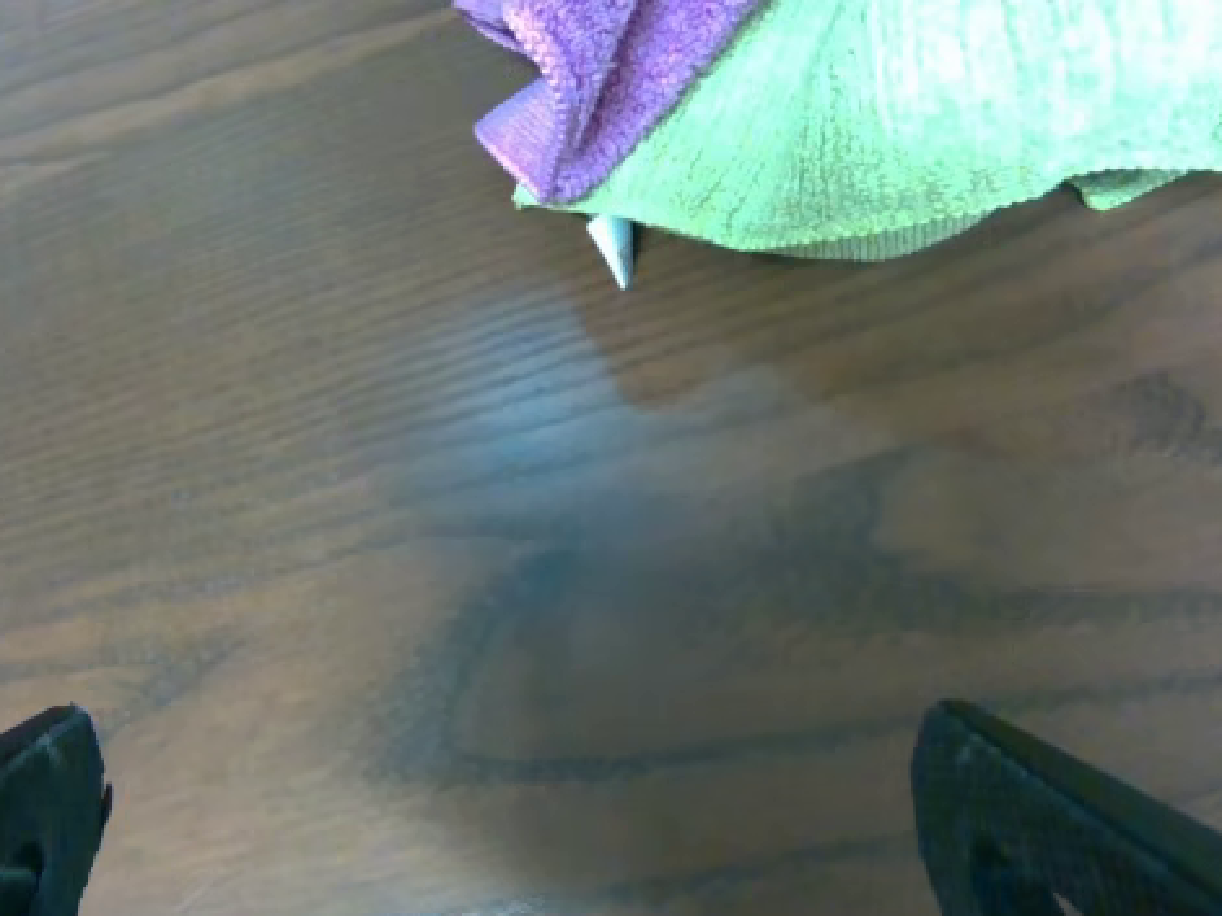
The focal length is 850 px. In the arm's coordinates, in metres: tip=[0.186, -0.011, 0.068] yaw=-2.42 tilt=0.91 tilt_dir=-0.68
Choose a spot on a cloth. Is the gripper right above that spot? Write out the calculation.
Cloth: at (621, 53)
Where the gripper would land: (582, 821)
Error right in the picture ≈ 0.021 m
Error up in the picture ≈ 0.140 m
Picture right, in the arm's axes = (cos(yaw), sin(yaw)) = (cos(-2.42), sin(-2.42)) = (-0.751, -0.661)
Picture up, in the arm's axes = (-sin(yaw), cos(yaw)) = (0.661, -0.751)
Move = error right × picture right + error up × picture up = 0.021 × (-0.751, -0.661) + 0.140 × (0.661, -0.751) = (0.077, -0.119) m
New position = tip + move = (0.186, -0.011) + (0.077, -0.119) = (0.263, -0.130) m
Length of the move = √(0.077² + (-0.119)²) = 0.142 m
Lined up (within 0.02 m)? 0.142 ≥ 0.02, so no
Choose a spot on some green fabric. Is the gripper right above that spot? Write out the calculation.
Green fabric: at (880, 118)
Where the gripper would land: (582, 821)
Error right in the picture ≈ 0.068 m
Error up in the picture ≈ 0.120 m
Picture right, in the arm's axes = (cos(yaw), sin(yaw)) = (cos(-2.42), sin(-2.42)) = (-0.751, -0.661)
Picture up, in the arm's axes = (-sin(yaw), cos(yaw)) = (0.661, -0.751)
Move = error right × picture right + error up × picture up = 0.068 × (-0.751, -0.661) + 0.120 × (0.661, -0.751) = (0.028, -0.135) m
New position = tip + move = (0.186, -0.011) + (0.028, -0.135) = (0.214, -0.146) m
Length of the move = √(0.028² + (-0.135)²) = 0.138 m
Lined up (within 0.02 m)? 0.138 ≥ 0.02, so no
